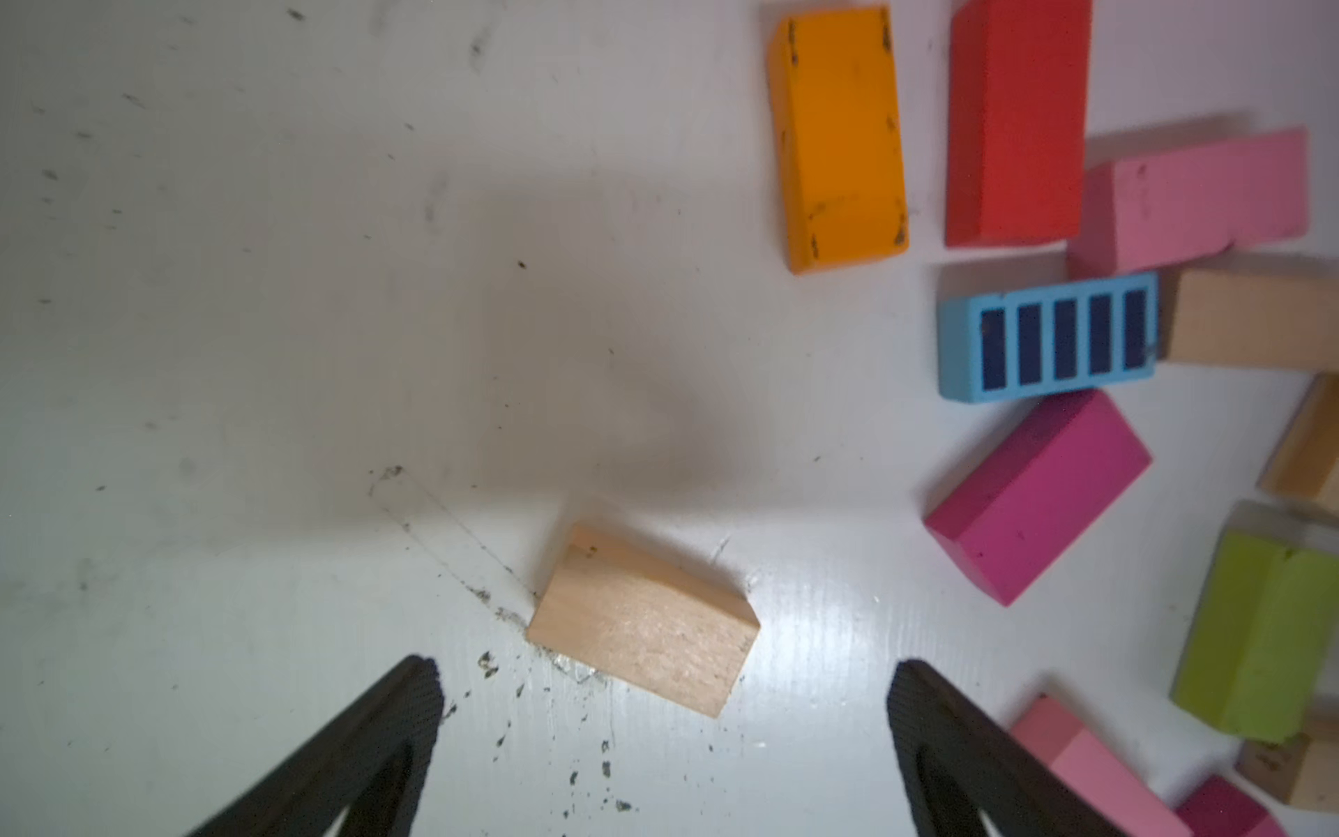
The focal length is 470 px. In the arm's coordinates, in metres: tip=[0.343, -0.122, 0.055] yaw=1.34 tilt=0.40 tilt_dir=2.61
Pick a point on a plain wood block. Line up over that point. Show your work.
Plain wood block: pixel (642, 623)
Where the gripper would land: (653, 605)
Error right in the image ≈ -0.003 m
Error up in the image ≈ -0.004 m
Image right, in the arm's axes = (cos(yaw), sin(yaw)) = (cos(1.34), sin(1.34)) = (0.229, 0.973)
Image up, in the arm's axes = (-sin(yaw), cos(yaw)) = (-0.973, 0.229)
Move = error right · image right + error up · image up = -0.003 · (0.229, 0.973) + (-0.004) · (-0.973, 0.229) = (0.003, -0.004) m
New position = tip + move = (0.343, -0.122) + (0.003, -0.004) = (0.346, -0.126) m
Distance to move = √(0.003² + (-0.004)²) = 0.005 m
Lined up to begin with (within 0.02 m)? 0.005 < 0.02, so yes
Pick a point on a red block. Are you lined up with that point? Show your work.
Red block: pixel (1019, 119)
Where the gripper would land: (653, 605)
Error right in the image ≈ 0.097 m
Error up in the image ≈ 0.120 m
Image right, in the arm's axes = (cos(yaw), sin(yaw)) = (cos(1.34), sin(1.34)) = (0.229, 0.973)
Image up, in the arm's axes = (-sin(yaw), cos(yaw)) = (-0.973, 0.229)
Move = error right · image right + error up · image up = 0.097 · (0.229, 0.973) + 0.120 · (-0.973, 0.229) = (-0.095, 0.122) m
New position = tip + move = (0.343, -0.122) + (-0.095, 0.122) = (0.248, 0.000) m
Distance to move = √((-0.095)² + 0.122²) = 0.155 m
Lined up (within 0.02 m)? 0.155 ≥ 0.02, so no
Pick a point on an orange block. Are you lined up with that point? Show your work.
Orange block: pixel (841, 138)
Where the gripper would land: (653, 605)
Error right in the image ≈ 0.048 m
Error up in the image ≈ 0.114 m
Image right, in the arm's axes = (cos(yaw), sin(yaw)) = (cos(1.34), sin(1.34)) = (0.229, 0.973)
Image up, in the arm's axes = (-sin(yaw), cos(yaw)) = (-0.973, 0.229)
Move = error right · image right + error up · image up = 0.048 · (0.229, 0.973) + 0.114 · (-0.973, 0.229) = (-0.100, 0.073) m
New position = tip + move = (0.343, -0.122) + (-0.100, 0.073) = (0.243, -0.049) m
Distance to move = √((-0.100)² + 0.073²) = 0.124 m
Lined up (within 0.02 m)? 0.124 ≥ 0.02, so no
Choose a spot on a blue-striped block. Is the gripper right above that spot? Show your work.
Blue-striped block: pixel (1047, 337)
Where the gripper would land: (653, 605)
Error right in the image ≈ 0.110 m
Error up in the image ≈ 0.068 m
Image right, in the arm's axes = (cos(yaw), sin(yaw)) = (cos(1.34), sin(1.34)) = (0.229, 0.973)
Image up, in the arm's axes = (-sin(yaw), cos(yaw)) = (-0.973, 0.229)
Move = error right · image right + error up · image up = 0.110 · (0.229, 0.973) + 0.068 · (-0.973, 0.229) = (-0.041, 0.123) m
New position = tip + move = (0.343, -0.122) + (-0.041, 0.123) = (0.302, 0.001) m
Distance to move = √((-0.041)² + 0.123²) = 0.130 m
Lined up (within 0.02 m)? 0.130 ≥ 0.02, so no
